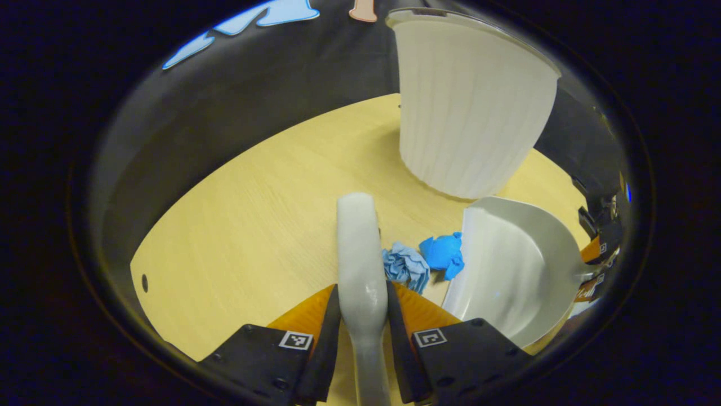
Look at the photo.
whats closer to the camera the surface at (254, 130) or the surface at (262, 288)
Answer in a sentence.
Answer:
In the comparison between the surface at (254, 130) and the surface at (262, 288), the closer to the camera is the surface at (262, 288).
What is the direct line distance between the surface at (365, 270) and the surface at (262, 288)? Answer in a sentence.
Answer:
The direct distance between the surface at (365, 270) and the surface at (262, 288) works out to 12.2 centimetres.
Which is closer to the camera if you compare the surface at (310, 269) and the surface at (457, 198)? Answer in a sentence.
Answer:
From the camera's viewpoint, the closer of the surface at (310, 269) and the surface at (457, 198) is the surface at (310, 269).
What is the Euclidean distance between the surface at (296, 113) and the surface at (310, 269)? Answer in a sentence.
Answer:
The distance of the surface at (296, 113) from the surface at (310, 269) is about 38.5 centimetres.
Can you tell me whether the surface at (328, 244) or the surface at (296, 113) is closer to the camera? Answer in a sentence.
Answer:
Of the surface at (328, 244) and the surface at (296, 113), the camera is closer to the surface at (328, 244).
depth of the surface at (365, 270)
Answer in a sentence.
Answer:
In camera coordinates, the surface at (365, 270) has a depth of 12.3 centimetres.
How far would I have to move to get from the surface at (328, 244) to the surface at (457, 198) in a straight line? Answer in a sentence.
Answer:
In the real scene, the surface at (328, 244) and the surface at (457, 198) are separated by 17.9 centimetres, point to point.
